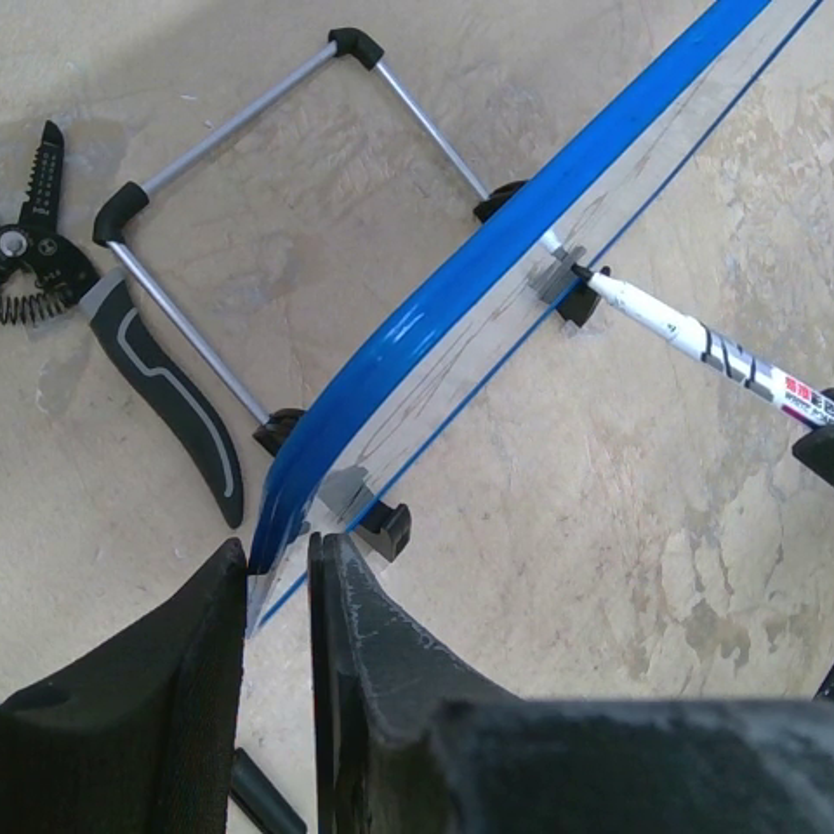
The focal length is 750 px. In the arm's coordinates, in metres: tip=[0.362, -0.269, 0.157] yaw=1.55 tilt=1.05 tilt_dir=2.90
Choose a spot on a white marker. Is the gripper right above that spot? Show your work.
White marker: pixel (678, 329)
Spot straight below the gripper: (169, 546)
Error right in the image ≈ 0.122 m
Error up in the image ≈ 0.062 m
Image right, in the arm's axes = (cos(yaw), sin(yaw)) = (cos(1.55), sin(1.55)) = (0.021, 1.000)
Image up, in the arm's axes = (-sin(yaw), cos(yaw)) = (-1.000, 0.021)
Move = error right * image right + error up * image up = 0.122 * (0.021, 1.000) + 0.062 * (-1.000, 0.021) = (-0.059, 0.123) m
Target = tip + move = (0.362, -0.269) + (-0.059, 0.123) = (0.303, -0.146) m
Length of the move = sqrt((-0.059)^2 + 0.123^2) = 0.136 m
Lined up (within 0.02 m)? 0.136 >= 0.02, so no
